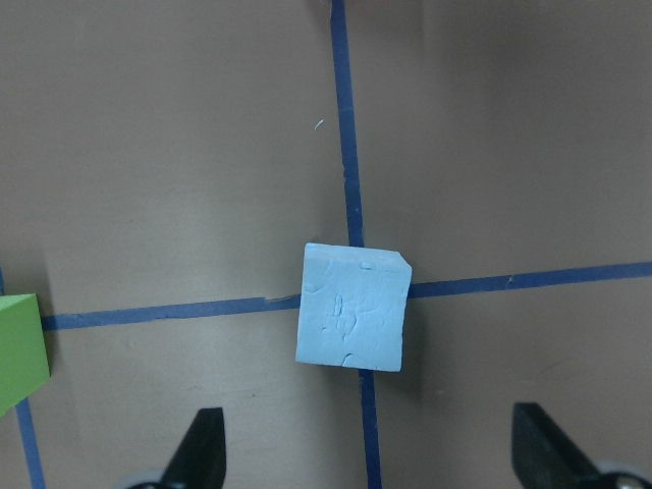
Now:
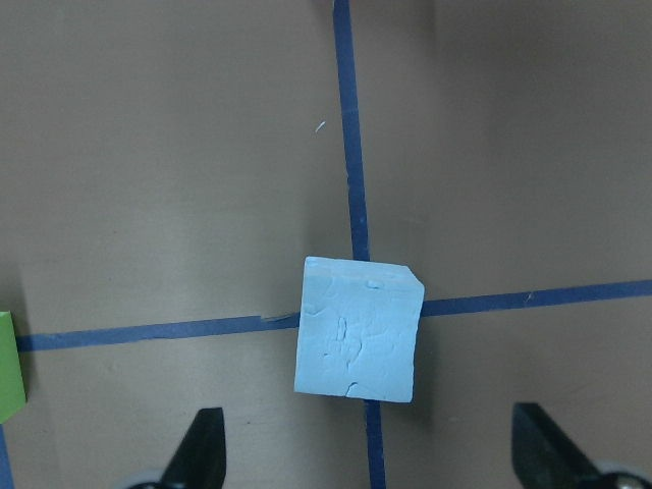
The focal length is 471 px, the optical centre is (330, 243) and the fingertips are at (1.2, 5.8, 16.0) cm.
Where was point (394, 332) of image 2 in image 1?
[385, 308]
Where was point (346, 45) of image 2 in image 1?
[343, 50]
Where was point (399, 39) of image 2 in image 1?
[391, 44]
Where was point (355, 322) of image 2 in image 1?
[350, 300]
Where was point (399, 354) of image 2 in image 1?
[390, 328]
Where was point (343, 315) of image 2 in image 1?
[340, 293]
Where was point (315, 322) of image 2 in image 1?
[314, 299]
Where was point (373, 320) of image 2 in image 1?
[366, 297]
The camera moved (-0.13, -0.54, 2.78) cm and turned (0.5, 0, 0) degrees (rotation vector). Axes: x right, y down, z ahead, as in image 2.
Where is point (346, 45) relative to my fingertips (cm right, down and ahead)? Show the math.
Same point in image 1: (343, 50)
Lens distortion: small
With the camera's turn undone = (343, 50) rotated by (-0.5, 0, 0) degrees = (343, 55)
Shift in y = 55 - 45 = 10 px
Pixels from centre = 55 - 243 = -188 px
Depth = (focal length * move down - pixels from centre * move ahead) / shift = (471 * (-0.54) - (-188) * 2.78) / 10 = (-254.34 - (-522.64)) / 10 = 268.3 / 10 = 26.8 cm
Right of the camera = (x - centre x) * depth / focal length = (346 - 330) * 26.8 / 471 = 0.9 cm
Down from the camera = (y - centre y) * depth / focal length = (45 - 243) * 26.8 / 471 = -11.3 cm
Offset = (right, down, depth) - fingertips = (0.9, -11.3, 26.8) - (1.2, 5.8, 16.0) = (-0.3, -17.1, 10.8) cm
Between the fingers? no
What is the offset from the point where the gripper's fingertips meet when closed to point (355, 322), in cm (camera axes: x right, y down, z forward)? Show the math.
Same point in image 1: (350, 300)
Lens distortion: small
With the camera's turn undone = (350, 300) rotated by (-0.5, 0, 0) degrees = (350, 304)
Shift in y = 304 - 322 = -18 px
Pixels from centre = 304 - 243 = 61 px
Depth = (focal length * move down - pixels from centre * move ahead) / shift = (471 * (-0.54) - 61 * 2.78) / (-18) = (-254.34 - 169.58) / (-18) = -423.92 / (-18) = 23.6 cm
Right of the camera = (x - centre x) * depth / focal length = (355 - 330) * 23.6 / 471 = 1.3 cm
Down from the camera = (y - centre y) * depth / focal length = (322 - 243) * 23.6 / 471 = 4.0 cm
Offset = (right, down, depth) - fingertips = (1.3, 4.0, 23.6) - (1.2, 5.8, 16.0) = (0.1, -1.8, 7.6) cm
Between the fingers? no
